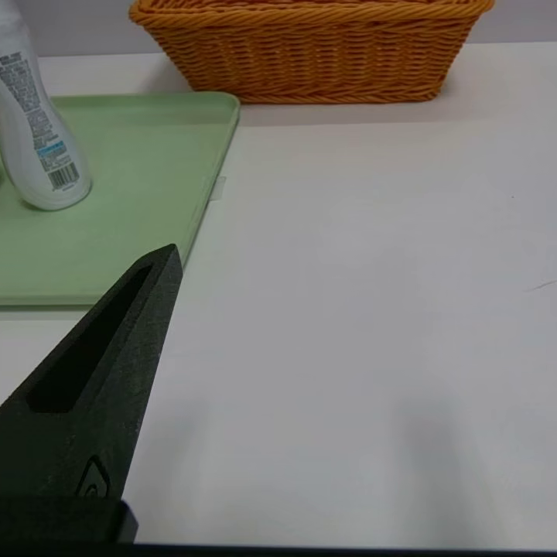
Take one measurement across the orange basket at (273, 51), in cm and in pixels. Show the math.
Real span: about 24.2 cm
Edge pixels: (165, 51), (457, 51)
Span in pixels = 457 - 165 = 292 px
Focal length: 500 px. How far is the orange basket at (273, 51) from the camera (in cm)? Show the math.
Depth = focal length * real span / span in pixels = 500 * 24.2 / 292 = 41.4 cm
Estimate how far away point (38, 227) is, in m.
0.32
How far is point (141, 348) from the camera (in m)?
0.10
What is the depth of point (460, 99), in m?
0.45
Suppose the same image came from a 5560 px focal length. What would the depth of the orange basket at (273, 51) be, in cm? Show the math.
Depth = focal length * real span / span in pixels = 5560 * 24.2 / 292 = 460.8 cm
